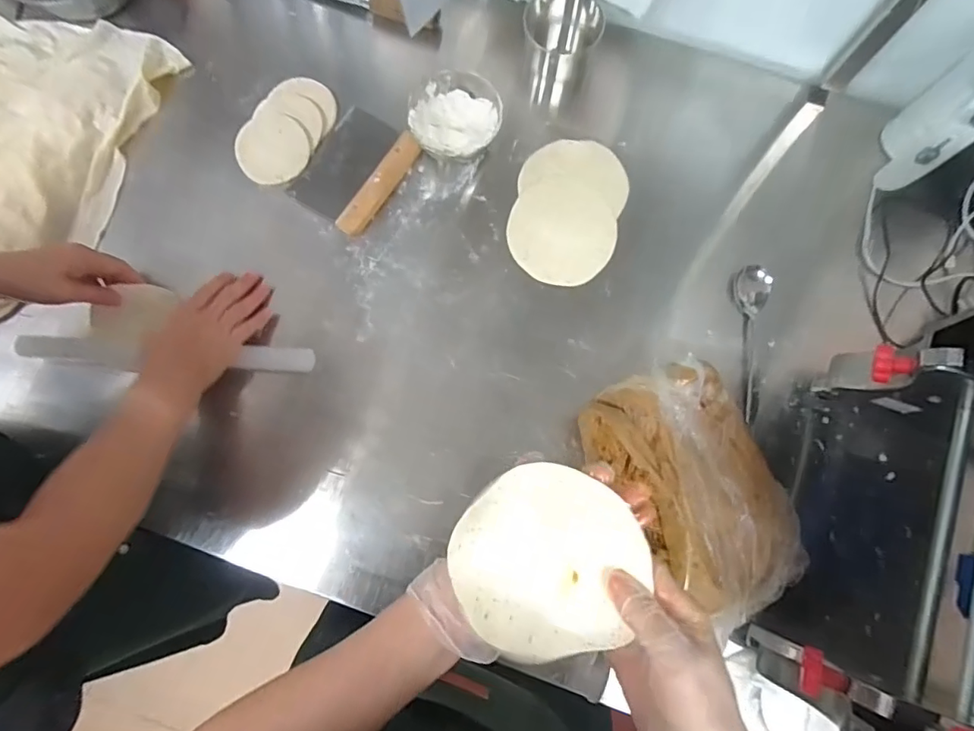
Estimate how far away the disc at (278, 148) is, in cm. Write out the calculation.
Edge pixels: (234, 149), (312, 149)
Real span ≈ 9.7 cm
Span in pixels = 312 - 234 = 78 px
Focal length ≈ 520 px
Depth = focal length · real span / span in pixels = 520 · 9.7 / 78 = 64.7 cm
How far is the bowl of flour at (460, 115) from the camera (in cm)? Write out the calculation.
Edge pixels: (407, 115), (502, 115)
Real span ≈ 11.7 cm
Span in pixels = 502 - 407 = 95 px
Depth = focal length · real span / span in pixels = 520 · 11.7 / 95 = 64.0 cm
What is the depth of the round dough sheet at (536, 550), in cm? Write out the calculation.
Edge pixels: (446, 559), (651, 559)
Real span ≈ 14.0 cm
Span in pixels = 651 - 446 = 205 px
Depth = focal length · real span / span in pixels = 520 · 14.0 / 205 = 35.5 cm
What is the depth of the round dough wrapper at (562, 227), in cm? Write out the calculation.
Edge pixels: (505, 233), (618, 233)
Real span ≈ 13.8 cm
Span in pixels = 618 - 505 = 113 px
Depth = focal length · real span / span in pixels = 520 · 13.8 / 113 = 63.5 cm
